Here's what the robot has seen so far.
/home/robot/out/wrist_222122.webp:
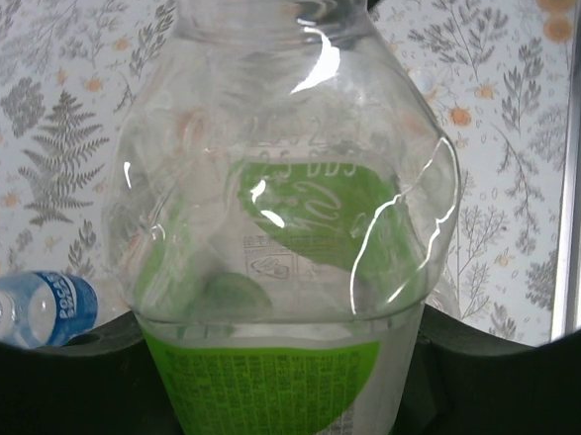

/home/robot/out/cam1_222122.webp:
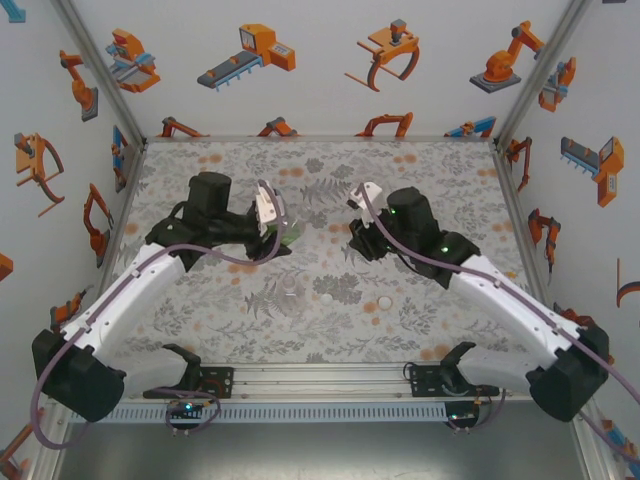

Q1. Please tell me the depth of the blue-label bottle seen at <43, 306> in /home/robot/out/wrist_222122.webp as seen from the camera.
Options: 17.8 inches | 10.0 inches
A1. 10.0 inches

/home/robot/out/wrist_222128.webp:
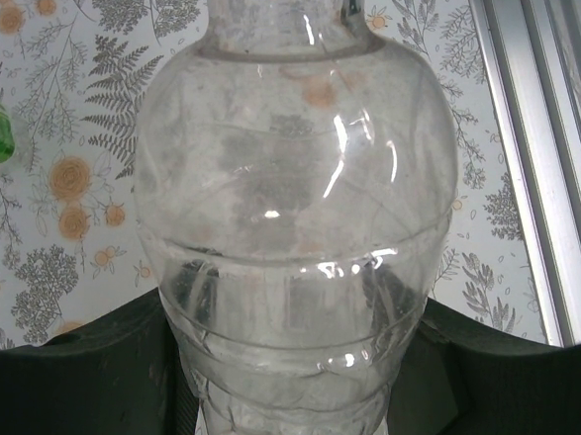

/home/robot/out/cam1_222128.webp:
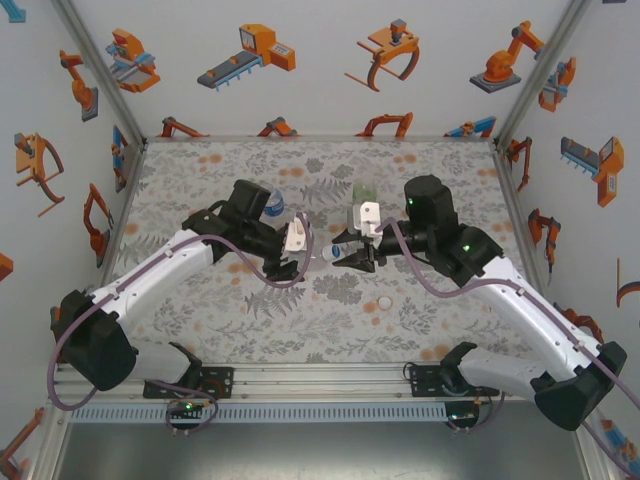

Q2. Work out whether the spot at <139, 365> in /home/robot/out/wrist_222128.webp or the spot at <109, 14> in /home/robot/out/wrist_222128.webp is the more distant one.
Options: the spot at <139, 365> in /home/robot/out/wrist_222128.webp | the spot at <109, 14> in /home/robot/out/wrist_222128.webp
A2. the spot at <109, 14> in /home/robot/out/wrist_222128.webp

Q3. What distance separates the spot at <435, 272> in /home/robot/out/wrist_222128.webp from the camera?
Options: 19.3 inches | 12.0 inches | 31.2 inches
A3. 12.0 inches

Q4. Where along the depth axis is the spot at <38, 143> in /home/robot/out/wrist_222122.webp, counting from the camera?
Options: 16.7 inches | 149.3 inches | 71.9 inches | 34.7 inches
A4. 16.7 inches

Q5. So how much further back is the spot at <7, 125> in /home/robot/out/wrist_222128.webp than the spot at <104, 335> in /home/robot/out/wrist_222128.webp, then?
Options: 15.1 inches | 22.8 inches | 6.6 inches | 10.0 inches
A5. 10.0 inches

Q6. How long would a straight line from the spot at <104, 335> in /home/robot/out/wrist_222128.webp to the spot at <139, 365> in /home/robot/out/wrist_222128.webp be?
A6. 0.3 inches

